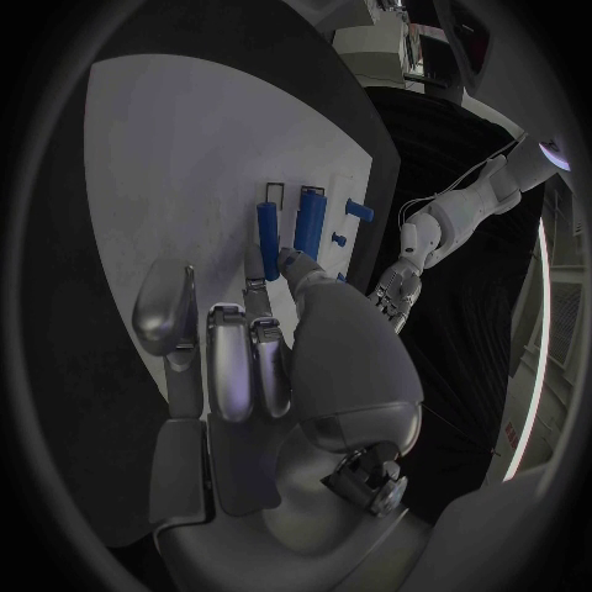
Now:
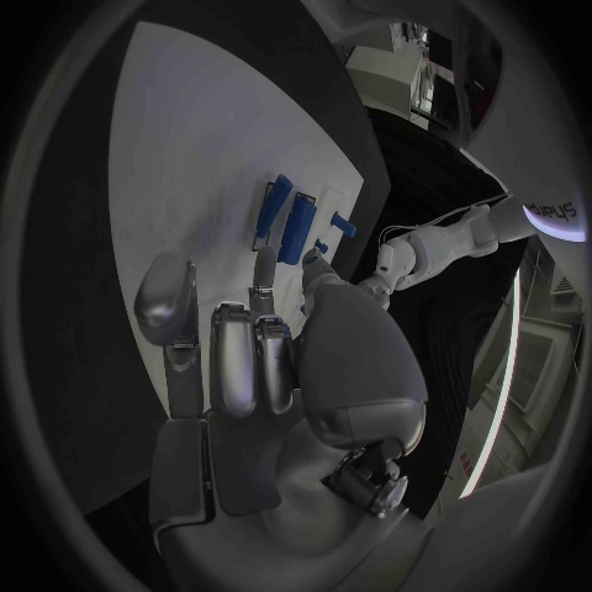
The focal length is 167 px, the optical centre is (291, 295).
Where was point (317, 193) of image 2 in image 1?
[325, 182]
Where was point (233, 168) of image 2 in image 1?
[227, 177]
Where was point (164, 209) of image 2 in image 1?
[160, 239]
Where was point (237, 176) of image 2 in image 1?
[233, 185]
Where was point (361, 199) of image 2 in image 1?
[373, 179]
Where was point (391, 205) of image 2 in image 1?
[404, 180]
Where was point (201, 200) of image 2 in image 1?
[198, 220]
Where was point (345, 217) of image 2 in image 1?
[360, 202]
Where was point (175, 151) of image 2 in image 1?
[161, 176]
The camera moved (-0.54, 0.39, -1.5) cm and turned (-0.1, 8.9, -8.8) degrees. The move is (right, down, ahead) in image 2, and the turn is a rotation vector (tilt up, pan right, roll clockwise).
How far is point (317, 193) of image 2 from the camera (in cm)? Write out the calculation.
Match in image 1: (325, 182)
Lens distortion: too large to triangulate
Depth by eye ≈ 21.0 cm
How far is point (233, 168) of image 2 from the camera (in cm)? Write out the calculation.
Match in image 1: (227, 177)
Lens distortion: too large to triangulate
Depth by eye ≈ 11.2 cm
